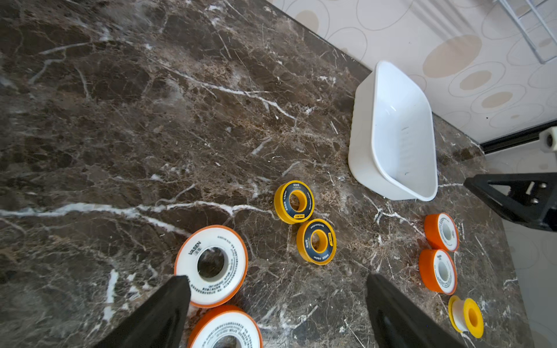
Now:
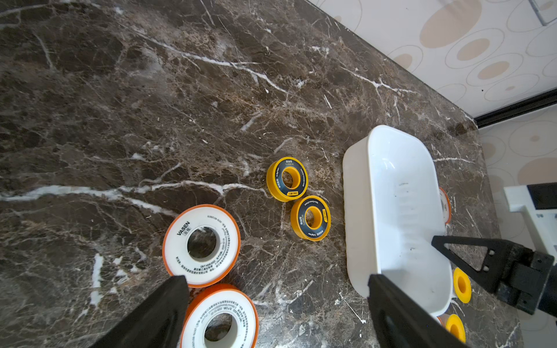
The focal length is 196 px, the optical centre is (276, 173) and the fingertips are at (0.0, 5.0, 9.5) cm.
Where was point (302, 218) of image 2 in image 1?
[308, 241]
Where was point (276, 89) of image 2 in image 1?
[285, 116]
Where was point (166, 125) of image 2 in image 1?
[183, 148]
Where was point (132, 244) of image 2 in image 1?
[145, 261]
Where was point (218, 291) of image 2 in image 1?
[225, 312]
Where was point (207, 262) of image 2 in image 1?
[215, 282]
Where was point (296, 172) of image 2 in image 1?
[303, 195]
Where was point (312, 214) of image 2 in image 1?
[318, 237]
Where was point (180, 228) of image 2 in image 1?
[191, 248]
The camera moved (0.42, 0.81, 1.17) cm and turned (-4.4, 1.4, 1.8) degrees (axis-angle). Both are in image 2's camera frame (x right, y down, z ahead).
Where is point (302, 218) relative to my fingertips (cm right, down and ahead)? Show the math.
Same point in image 1: (308, 241)
Lens distortion: small
Without the rotation = (308, 241) rotated by (4.4, -1.4, -1.8) degrees = (304, 223)
Parallax in y = 223 − 218 = 5 px, too small to triangulate
Depth ≈ 25.6 cm
Right of the camera ≈ 3.5 cm
Down from the camera ≈ 5.5 cm
From the fingertips = (right, down, depth) − fingertips = (3.5, 5.5, 25.6) − (0.0, 5.0, 9.5) = (3.5, 0.5, 16.1) cm
Would closing now pinch that exact spot? no
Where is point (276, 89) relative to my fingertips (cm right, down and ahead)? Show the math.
Same point in image 1: (285, 116)
Lens distortion: small, but non-square pixels can throw off triangulation
Depth ≈ 30.1 cm
Right of the camera ≈ 0.0 cm
Down from the camera ≈ -12.1 cm
From the fingertips = (right, down, depth) − fingertips = (0.0, -12.1, 30.1) − (0.0, 5.0, 9.5) = (0.0, -17.1, 20.6) cm
Would closing now pinch that exact spot? no
